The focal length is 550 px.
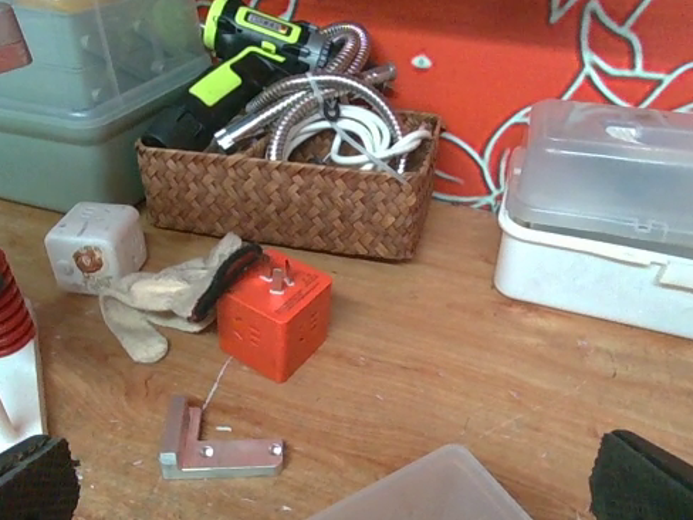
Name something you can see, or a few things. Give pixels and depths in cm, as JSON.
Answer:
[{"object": "wicker basket", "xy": [291, 193], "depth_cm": 47.2}]

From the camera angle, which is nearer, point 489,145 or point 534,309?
point 534,309

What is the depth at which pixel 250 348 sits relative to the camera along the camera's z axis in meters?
0.375

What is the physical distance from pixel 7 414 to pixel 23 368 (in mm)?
38

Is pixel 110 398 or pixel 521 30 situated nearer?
pixel 110 398

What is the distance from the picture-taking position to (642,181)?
38.9 centimetres

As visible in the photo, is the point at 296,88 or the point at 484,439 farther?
the point at 296,88

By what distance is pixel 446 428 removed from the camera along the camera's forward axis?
1.164 feet

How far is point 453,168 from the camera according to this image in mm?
626

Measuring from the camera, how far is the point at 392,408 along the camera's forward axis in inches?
14.40

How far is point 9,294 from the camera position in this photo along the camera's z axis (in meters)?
0.260

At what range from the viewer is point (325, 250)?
0.513m

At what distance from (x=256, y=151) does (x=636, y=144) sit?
30.5 centimetres

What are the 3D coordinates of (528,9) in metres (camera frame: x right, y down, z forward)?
(0.171, -0.235, 0.524)

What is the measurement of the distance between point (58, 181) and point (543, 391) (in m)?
0.456

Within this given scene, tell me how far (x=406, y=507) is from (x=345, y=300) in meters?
0.222

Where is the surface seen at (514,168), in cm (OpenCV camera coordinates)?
(14.0, -7.6, 46.5)

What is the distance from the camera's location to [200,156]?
18.63 inches
